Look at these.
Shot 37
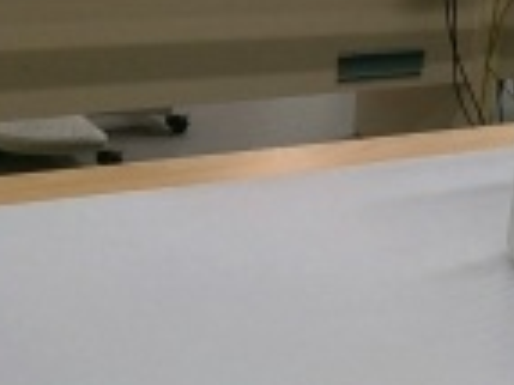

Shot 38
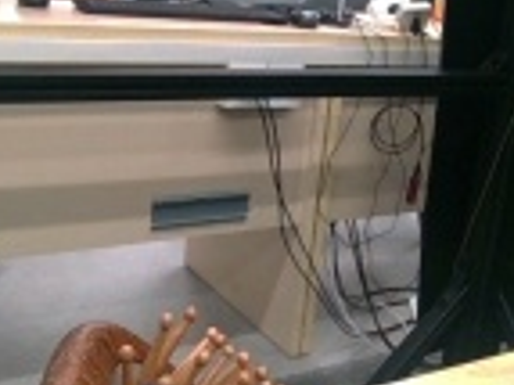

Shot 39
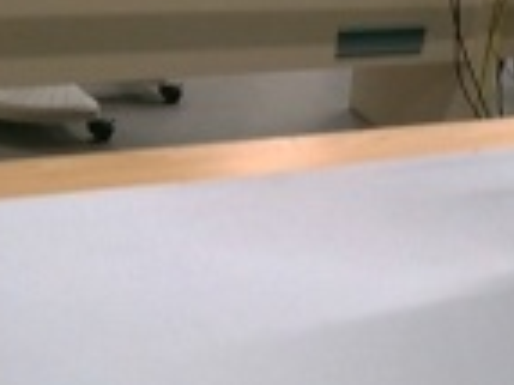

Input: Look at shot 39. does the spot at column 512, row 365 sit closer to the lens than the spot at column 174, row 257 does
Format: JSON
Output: {"answer": true}
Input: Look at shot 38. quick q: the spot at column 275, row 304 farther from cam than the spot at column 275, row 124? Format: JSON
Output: {"answer": true}
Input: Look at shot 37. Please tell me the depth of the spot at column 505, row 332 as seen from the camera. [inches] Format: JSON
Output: {"answer_in": 13.6}
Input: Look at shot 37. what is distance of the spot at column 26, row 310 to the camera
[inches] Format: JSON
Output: {"answer_in": 13.8}
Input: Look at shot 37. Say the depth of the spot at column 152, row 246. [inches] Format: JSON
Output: {"answer_in": 16.2}
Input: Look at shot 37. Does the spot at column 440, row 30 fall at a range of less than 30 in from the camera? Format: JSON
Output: {"answer": false}
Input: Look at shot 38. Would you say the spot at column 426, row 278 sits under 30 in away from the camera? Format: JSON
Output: {"answer": false}
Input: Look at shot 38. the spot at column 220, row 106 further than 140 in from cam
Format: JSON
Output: {"answer": false}
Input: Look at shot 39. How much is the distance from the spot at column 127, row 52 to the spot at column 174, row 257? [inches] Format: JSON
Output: {"answer_in": 45.9}
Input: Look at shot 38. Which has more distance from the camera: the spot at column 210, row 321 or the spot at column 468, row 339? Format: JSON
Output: {"answer": "spot at column 210, row 321"}
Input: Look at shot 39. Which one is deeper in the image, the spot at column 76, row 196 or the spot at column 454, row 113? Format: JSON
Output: {"answer": "spot at column 454, row 113"}
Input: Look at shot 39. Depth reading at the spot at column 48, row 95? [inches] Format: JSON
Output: {"answer_in": 77.5}
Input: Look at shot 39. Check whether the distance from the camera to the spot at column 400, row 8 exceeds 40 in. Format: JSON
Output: {"answer": true}
